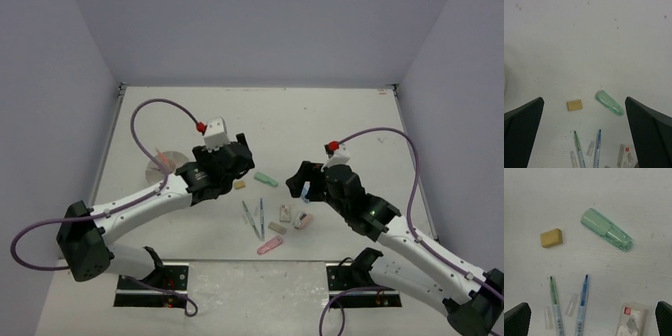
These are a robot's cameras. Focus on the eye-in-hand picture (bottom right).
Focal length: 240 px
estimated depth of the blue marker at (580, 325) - 33.7 centimeters
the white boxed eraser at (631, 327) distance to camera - 29.5 centimeters
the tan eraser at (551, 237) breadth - 2.4 centimeters
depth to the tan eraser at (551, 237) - 36.9 centimeters
